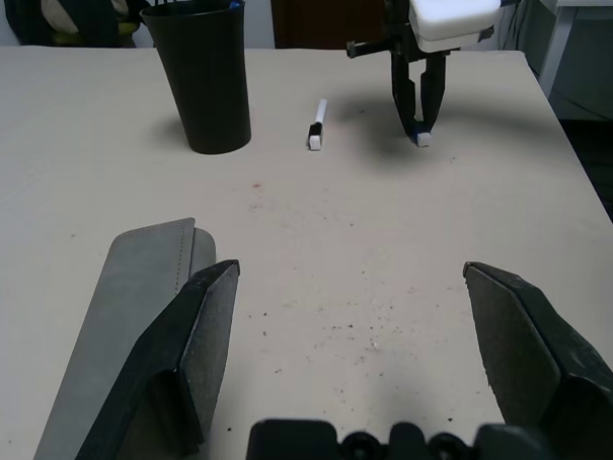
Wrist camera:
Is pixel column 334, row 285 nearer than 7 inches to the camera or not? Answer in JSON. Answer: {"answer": false}
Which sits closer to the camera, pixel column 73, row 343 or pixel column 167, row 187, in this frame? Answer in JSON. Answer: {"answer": "pixel column 73, row 343"}
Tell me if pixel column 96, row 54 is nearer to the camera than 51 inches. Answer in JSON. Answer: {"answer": true}
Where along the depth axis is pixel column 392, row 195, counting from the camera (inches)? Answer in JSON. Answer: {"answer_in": 11.3}
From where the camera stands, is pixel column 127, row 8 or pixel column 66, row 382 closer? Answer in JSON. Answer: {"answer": "pixel column 66, row 382"}
